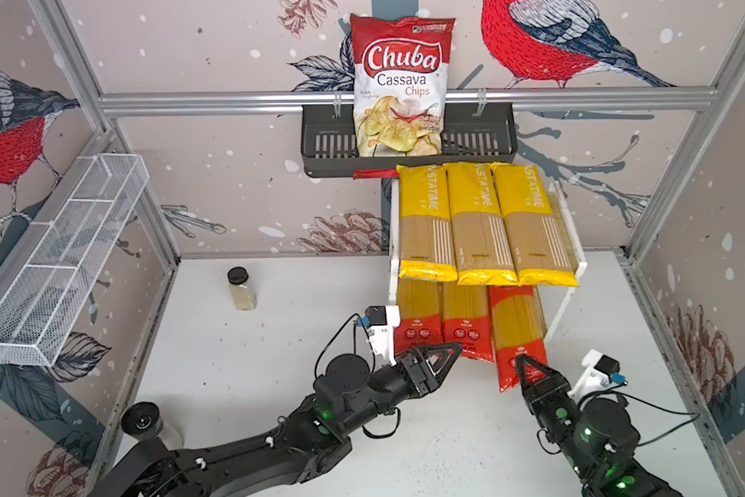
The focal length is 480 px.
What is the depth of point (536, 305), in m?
0.93
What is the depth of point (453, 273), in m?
0.73
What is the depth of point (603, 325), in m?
1.10
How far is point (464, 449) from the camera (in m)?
0.91
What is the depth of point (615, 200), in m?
1.17
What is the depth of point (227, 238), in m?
1.24
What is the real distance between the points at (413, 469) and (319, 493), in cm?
17.4
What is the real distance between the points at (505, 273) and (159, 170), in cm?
81.3
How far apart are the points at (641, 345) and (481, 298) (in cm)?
42.2
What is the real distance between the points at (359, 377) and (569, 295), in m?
0.39
